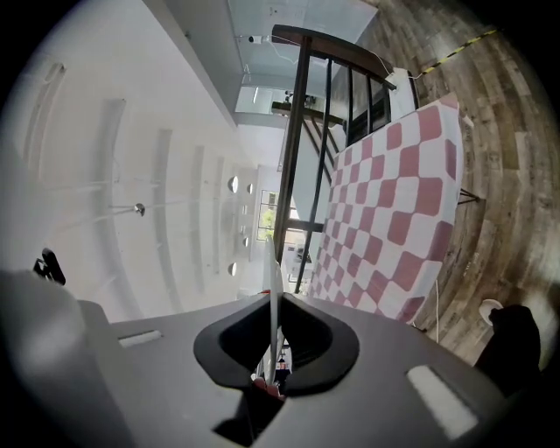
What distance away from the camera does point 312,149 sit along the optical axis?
6.893 ft

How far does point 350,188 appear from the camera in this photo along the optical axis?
53.0 centimetres

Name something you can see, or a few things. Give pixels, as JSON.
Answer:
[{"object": "plate", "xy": [276, 281]}]

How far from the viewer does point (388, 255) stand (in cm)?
31.4

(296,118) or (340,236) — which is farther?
(296,118)

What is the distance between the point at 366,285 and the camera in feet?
1.244

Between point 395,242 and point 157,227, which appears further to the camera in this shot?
point 157,227

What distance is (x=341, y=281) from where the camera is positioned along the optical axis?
1.703 feet

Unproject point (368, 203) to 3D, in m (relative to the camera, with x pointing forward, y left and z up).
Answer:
(0.412, -0.305, 0.080)

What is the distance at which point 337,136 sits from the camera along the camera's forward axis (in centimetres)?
215.4

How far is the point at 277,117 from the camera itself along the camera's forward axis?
267.5 centimetres

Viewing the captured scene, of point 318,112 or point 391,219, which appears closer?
point 391,219

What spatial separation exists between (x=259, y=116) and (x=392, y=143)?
3460 mm

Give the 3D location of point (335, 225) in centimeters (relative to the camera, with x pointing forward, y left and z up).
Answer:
(63.3, -27.0, 0.6)

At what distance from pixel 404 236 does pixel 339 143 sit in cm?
261.4

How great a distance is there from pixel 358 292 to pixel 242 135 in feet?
13.106

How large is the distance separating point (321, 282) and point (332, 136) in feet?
8.133

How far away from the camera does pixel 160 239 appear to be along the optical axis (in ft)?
8.089
